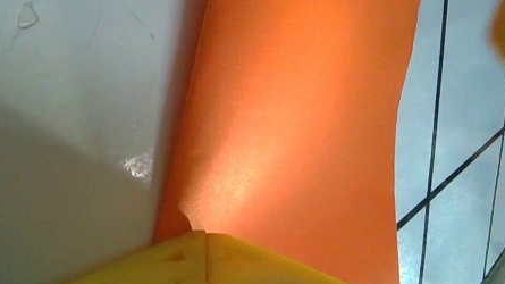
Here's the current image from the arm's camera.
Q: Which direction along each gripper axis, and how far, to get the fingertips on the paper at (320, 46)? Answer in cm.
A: 2.9 right, then 3.5 up, then 3.2 forward
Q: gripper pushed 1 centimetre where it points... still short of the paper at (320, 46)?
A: Yep.
